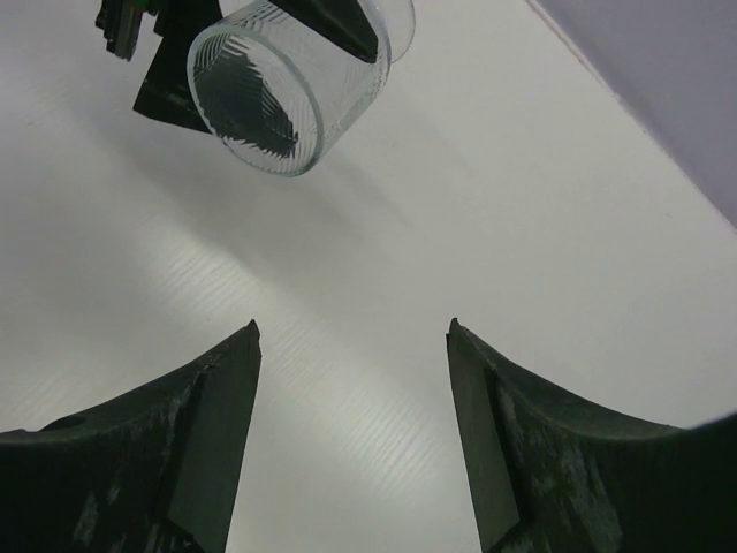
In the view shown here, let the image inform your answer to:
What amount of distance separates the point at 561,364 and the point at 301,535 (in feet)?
0.885

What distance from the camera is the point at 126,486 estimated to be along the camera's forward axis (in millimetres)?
69

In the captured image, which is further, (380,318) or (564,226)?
(564,226)

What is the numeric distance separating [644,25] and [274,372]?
0.488 m

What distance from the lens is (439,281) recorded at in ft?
1.326

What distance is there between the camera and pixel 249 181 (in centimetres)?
37.6

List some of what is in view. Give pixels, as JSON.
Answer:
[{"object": "glass", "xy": [286, 85]}]

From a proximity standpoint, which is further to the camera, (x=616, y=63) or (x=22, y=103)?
(x=616, y=63)

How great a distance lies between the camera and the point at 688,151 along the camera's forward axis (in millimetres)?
501

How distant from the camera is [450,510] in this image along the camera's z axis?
0.369 meters

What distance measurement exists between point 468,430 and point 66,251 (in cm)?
33.2

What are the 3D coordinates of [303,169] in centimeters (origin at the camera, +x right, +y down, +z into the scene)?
(-3.1, -5.0, 20.6)

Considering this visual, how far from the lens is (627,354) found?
44.3 centimetres

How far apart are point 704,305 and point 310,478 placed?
17.51 inches

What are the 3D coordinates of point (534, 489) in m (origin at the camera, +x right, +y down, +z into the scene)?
(0.026, 0.034, 0.072)

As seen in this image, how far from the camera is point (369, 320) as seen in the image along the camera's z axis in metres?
0.381

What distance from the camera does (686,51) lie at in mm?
438

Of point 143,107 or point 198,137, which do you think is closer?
point 143,107
